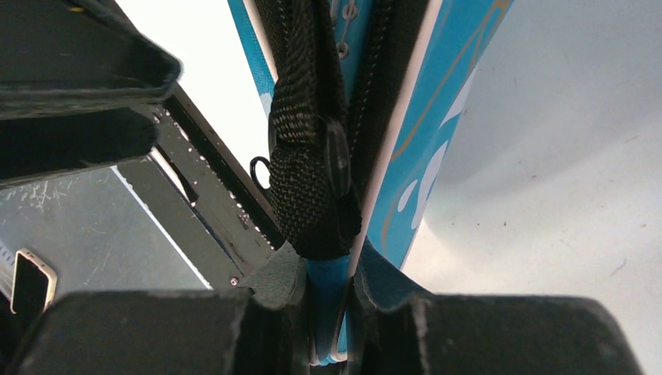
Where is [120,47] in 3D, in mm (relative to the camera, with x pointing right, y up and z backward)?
(-50, 33, -78)

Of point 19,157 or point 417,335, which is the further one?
point 19,157

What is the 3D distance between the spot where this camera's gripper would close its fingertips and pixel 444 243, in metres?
0.197

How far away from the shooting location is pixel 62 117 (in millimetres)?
99

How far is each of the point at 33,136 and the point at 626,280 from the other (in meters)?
0.379

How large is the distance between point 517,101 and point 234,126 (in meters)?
0.263

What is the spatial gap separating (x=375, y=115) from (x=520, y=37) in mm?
237

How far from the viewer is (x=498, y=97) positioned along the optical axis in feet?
0.858

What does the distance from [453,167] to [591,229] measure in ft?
0.388

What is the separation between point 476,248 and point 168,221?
1.169 feet

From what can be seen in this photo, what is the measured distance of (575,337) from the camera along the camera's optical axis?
0.103 ft

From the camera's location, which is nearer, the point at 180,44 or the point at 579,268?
the point at 579,268

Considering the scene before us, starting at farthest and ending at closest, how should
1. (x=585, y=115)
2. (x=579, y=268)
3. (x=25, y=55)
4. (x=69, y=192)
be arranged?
(x=69, y=192) → (x=579, y=268) → (x=585, y=115) → (x=25, y=55)

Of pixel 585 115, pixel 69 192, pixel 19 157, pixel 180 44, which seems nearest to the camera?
pixel 19 157

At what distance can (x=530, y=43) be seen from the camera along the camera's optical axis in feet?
0.801

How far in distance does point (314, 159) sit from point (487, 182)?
0.257 metres

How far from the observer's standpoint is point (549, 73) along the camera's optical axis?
246mm

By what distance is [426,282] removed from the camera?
331mm

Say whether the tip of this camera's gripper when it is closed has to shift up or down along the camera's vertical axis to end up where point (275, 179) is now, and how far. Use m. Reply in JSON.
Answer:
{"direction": "up", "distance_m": 0.019}

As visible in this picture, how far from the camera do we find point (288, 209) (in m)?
0.071

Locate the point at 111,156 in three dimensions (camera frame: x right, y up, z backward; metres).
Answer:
(-0.069, 0.010, -0.104)

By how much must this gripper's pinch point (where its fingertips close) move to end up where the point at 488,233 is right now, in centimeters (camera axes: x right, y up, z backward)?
(13.8, -2.3, -14.7)

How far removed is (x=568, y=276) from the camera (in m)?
0.285

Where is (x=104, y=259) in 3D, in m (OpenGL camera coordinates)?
(-0.337, -0.106, -0.489)

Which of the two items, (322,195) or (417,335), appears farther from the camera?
(322,195)

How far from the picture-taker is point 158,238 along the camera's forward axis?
0.437m

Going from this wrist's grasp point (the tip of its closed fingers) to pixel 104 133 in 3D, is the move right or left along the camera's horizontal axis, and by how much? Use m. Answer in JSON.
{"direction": "left", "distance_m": 0.070}
